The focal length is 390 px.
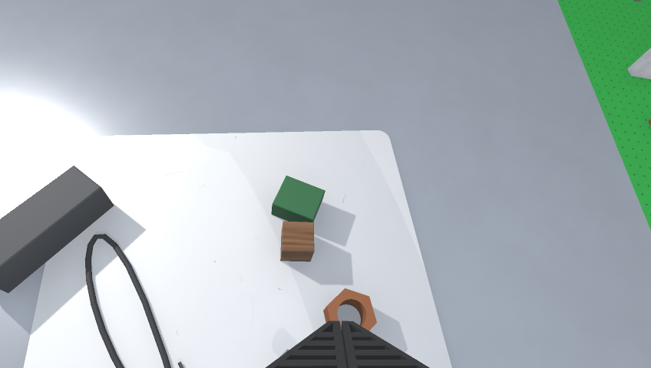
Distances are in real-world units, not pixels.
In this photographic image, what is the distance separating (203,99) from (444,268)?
320 mm

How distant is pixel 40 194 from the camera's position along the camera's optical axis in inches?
12.51

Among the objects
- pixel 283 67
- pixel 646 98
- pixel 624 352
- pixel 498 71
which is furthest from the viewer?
pixel 646 98

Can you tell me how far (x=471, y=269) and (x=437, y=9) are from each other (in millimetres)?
414

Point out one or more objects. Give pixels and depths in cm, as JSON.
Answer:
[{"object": "block", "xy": [297, 241], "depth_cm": 34.1}, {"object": "nut", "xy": [356, 303], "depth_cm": 33.7}]

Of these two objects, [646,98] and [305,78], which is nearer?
[305,78]

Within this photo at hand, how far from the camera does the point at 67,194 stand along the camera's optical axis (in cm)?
32.1

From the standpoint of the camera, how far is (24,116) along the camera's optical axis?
1.296ft

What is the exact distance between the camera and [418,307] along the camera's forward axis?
357 millimetres

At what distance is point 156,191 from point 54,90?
0.173 meters

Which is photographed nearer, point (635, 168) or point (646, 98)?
point (635, 168)

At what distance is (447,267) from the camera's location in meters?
0.385

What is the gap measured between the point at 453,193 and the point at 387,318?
16.3 centimetres

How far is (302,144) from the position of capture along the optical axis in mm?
428

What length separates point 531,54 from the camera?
1.895 feet

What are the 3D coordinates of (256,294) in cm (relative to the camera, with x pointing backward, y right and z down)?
(-34.1, -6.1, 9.7)

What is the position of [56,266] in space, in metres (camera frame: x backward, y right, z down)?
(-0.326, -0.227, 0.070)

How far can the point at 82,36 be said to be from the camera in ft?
1.509
